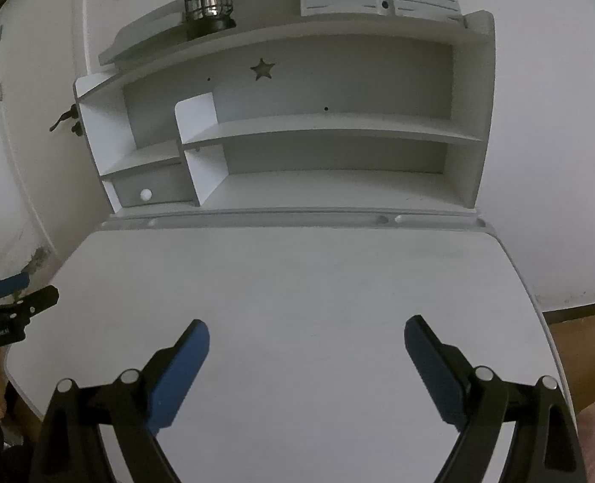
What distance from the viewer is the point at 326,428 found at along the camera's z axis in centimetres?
16.1

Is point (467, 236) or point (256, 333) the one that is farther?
point (467, 236)

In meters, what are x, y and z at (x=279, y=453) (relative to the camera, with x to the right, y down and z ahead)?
(-0.015, 0.156, 0.147)

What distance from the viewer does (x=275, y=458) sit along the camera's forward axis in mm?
144

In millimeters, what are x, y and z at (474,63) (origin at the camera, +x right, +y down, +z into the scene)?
(274, -288, 270)

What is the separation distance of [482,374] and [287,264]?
0.26 m

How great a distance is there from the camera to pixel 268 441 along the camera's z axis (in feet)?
0.51

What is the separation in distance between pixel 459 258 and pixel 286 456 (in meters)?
0.29

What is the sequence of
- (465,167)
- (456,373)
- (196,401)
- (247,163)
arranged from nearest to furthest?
1. (456,373)
2. (196,401)
3. (465,167)
4. (247,163)

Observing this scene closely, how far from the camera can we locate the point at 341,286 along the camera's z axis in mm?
275

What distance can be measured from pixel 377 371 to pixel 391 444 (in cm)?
6.6

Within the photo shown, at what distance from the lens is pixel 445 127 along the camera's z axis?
355 mm

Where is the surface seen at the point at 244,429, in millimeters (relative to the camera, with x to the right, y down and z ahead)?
(-44, 146, 165)

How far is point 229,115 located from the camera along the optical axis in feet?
1.58

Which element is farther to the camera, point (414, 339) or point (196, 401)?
point (196, 401)

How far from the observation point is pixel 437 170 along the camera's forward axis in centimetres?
47.8

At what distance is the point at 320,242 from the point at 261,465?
262 millimetres

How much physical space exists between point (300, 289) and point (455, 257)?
19.9 centimetres

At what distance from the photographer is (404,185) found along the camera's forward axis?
1.462 ft

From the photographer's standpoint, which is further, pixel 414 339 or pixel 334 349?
pixel 334 349

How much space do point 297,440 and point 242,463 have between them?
4.8 centimetres

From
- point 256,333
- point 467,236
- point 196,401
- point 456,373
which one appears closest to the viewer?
point 456,373

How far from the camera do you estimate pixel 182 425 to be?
0.543 feet
